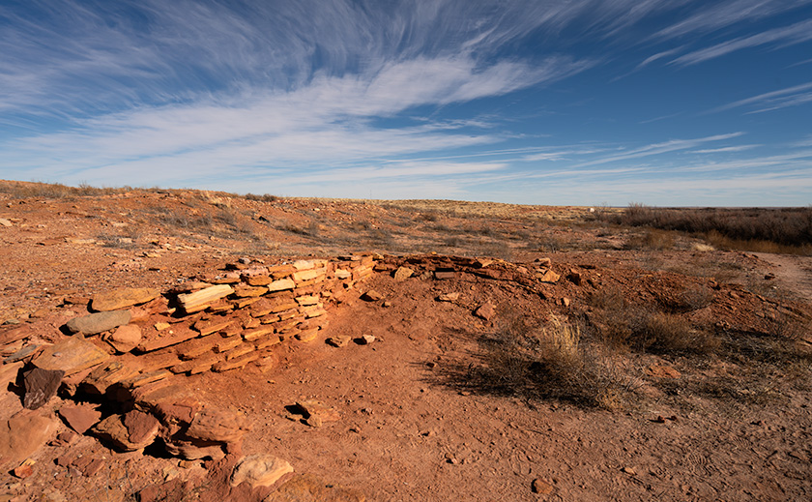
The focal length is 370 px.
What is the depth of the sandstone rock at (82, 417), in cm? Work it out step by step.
Edges: (58, 413), (101, 413)
Physical size ≈ 37.7 cm
Size in the image = 101 − 58 = 43 px
Depth = focal length × physical size / size in the image = 370 × 37.7 / 43 = 324.4 cm
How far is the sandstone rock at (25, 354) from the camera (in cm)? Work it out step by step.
Edges: (5, 363), (40, 344)
Physical size ≈ 37.7 cm
Size in the image = √((40 − 5)² + (363 − 344)²) = 40 px
Depth = focal length × physical size / size in the image = 370 × 37.7 / 40 = 348.7 cm
